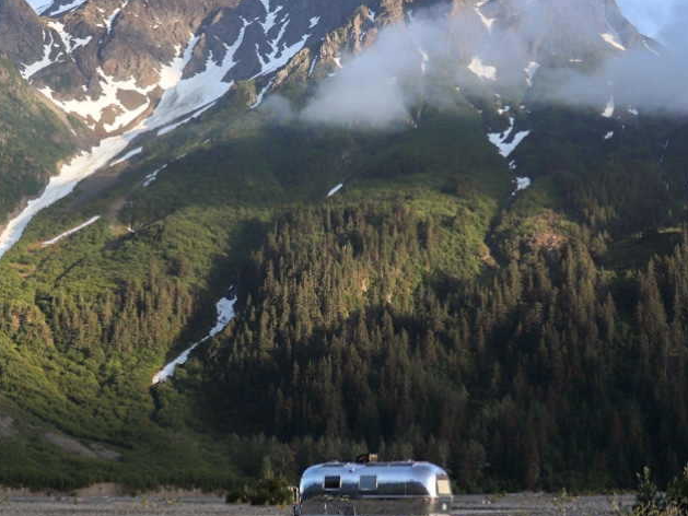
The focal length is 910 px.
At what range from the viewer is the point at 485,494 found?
7841 centimetres

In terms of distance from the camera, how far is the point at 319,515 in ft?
121

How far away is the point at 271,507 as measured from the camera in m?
57.6

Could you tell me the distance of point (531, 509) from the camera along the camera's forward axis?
50.4m

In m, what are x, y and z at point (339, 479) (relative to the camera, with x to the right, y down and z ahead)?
(-0.19, 9.12, 36.64)

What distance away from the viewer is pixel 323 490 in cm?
3694

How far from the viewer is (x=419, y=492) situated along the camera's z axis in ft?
115

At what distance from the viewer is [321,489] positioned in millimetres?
37030

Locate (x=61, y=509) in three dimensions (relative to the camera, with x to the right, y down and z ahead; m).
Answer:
(-17.44, 15.62, 54.76)

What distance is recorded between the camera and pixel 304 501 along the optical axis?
3735 centimetres

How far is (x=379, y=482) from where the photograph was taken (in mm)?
35803
